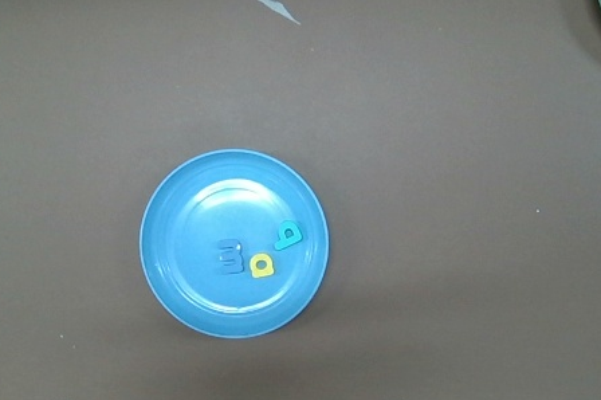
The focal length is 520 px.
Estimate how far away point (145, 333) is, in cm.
57.3
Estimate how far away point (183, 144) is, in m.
0.564
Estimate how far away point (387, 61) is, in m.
0.554
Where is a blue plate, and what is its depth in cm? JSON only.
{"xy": [234, 232], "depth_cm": 55.7}
